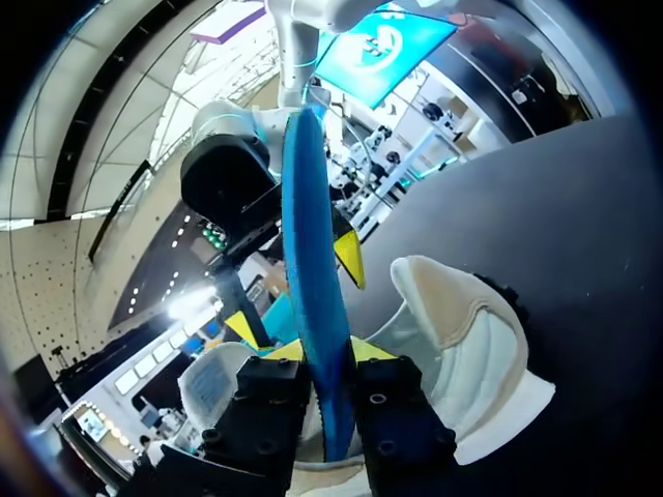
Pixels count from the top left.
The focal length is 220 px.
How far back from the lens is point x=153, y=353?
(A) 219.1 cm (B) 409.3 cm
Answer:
B
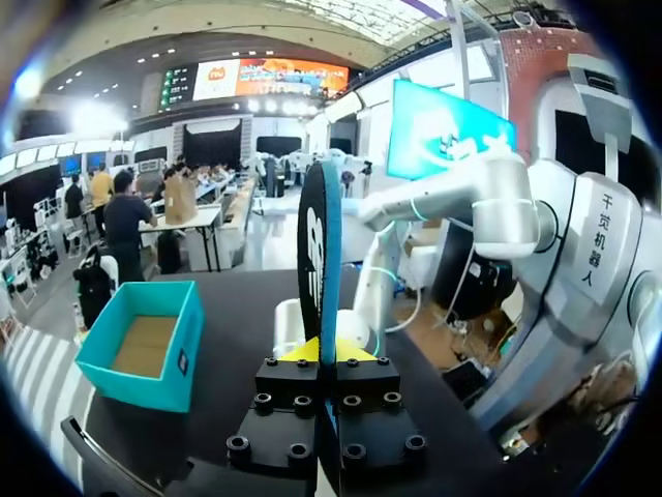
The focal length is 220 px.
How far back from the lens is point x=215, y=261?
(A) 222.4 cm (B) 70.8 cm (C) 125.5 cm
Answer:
A
